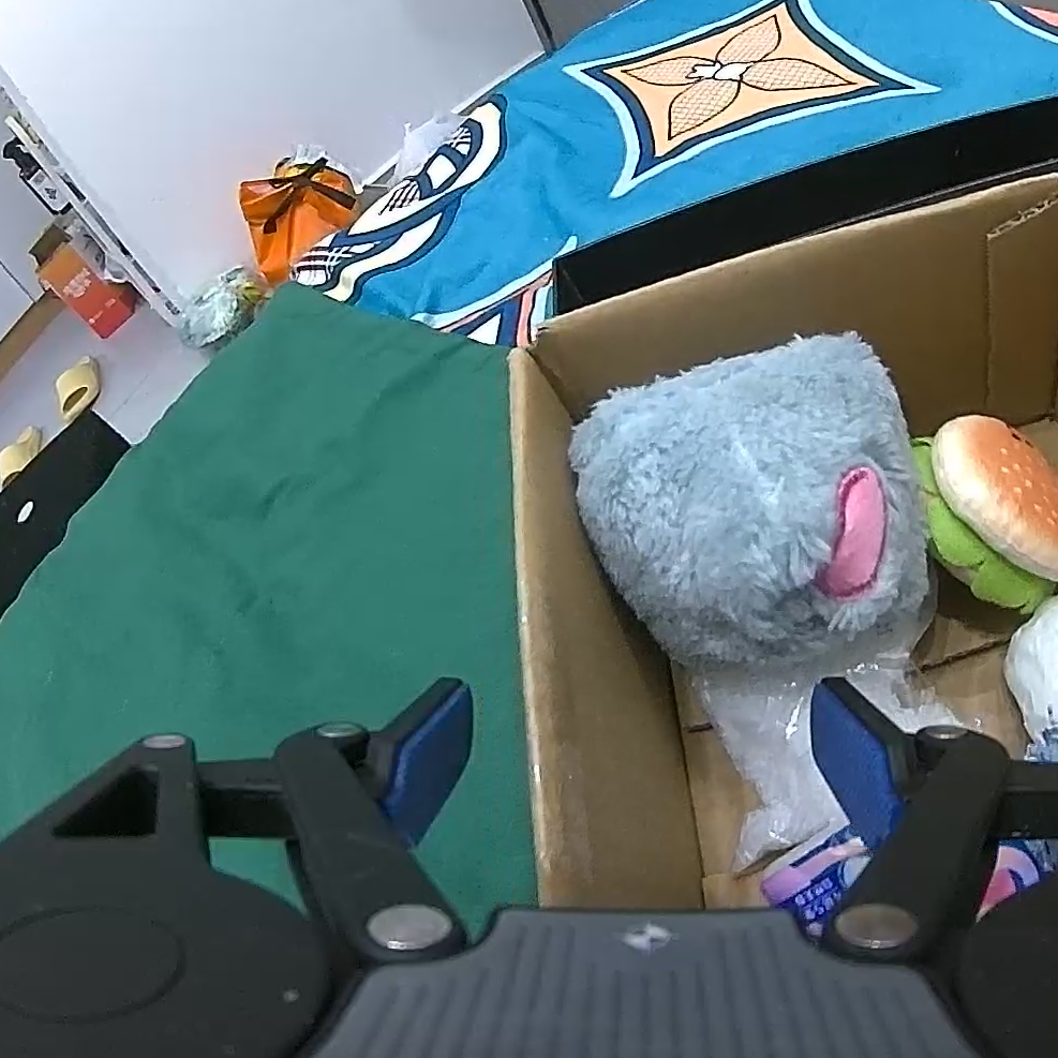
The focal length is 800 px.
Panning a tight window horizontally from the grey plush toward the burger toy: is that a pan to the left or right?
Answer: Right.
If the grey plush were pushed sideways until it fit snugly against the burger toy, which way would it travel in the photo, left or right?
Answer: Right.
